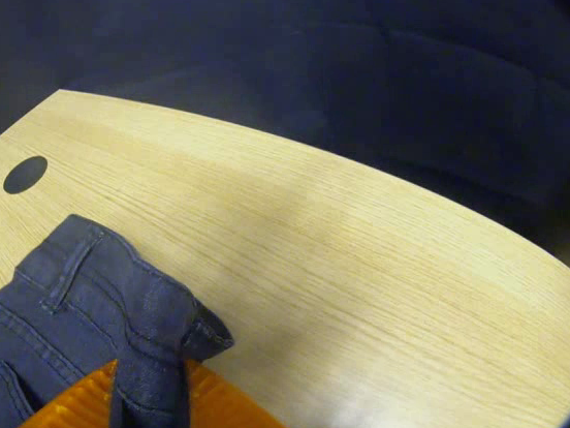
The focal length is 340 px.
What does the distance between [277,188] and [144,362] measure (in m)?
0.15

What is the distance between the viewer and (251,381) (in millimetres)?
146

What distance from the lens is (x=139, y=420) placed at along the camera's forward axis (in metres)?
0.09

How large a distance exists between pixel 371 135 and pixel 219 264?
0.50 m

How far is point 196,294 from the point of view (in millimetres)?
176

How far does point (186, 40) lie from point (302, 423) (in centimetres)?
49.4

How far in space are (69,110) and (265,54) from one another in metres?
0.31

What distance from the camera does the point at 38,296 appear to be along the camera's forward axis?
0.15 m

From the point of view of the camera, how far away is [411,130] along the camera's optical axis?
0.55 meters

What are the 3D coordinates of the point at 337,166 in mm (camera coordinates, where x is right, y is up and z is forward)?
(40, 38, 243)

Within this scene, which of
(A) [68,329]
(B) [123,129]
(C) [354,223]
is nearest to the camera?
(A) [68,329]

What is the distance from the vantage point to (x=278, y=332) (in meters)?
0.16

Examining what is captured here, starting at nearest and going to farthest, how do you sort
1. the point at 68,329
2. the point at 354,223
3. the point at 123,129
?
the point at 68,329, the point at 354,223, the point at 123,129

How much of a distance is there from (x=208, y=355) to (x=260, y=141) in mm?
184

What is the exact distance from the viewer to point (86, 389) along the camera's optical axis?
9.1 centimetres

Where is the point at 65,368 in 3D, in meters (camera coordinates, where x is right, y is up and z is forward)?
(-0.105, -0.094, 0.127)

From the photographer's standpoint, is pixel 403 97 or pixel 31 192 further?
pixel 403 97

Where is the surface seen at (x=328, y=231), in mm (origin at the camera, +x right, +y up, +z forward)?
(28, -11, 206)

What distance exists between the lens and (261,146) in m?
0.26

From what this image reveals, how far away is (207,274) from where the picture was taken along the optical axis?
7.27 inches

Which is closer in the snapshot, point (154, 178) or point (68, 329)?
point (68, 329)

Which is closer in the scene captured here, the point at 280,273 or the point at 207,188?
the point at 280,273
